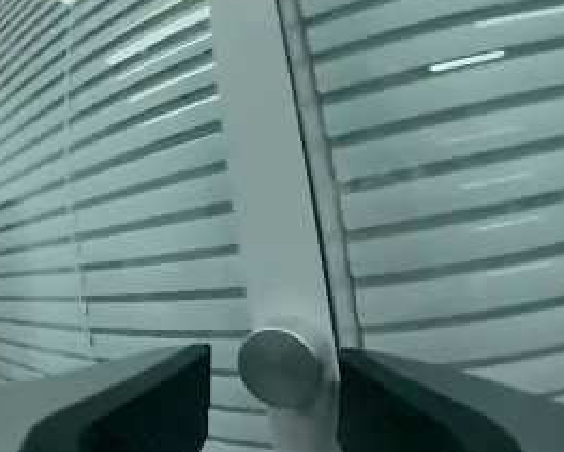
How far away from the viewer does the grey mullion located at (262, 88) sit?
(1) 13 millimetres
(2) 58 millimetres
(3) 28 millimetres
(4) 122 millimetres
4

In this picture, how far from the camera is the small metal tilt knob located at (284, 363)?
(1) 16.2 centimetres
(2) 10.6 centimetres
2

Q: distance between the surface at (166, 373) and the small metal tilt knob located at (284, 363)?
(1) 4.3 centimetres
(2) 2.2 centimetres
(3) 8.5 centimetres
1

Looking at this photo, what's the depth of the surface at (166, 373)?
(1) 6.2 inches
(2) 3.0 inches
2

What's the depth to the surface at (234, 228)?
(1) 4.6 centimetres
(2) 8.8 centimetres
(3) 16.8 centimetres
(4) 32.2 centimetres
3

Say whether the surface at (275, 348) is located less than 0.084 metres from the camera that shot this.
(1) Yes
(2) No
2

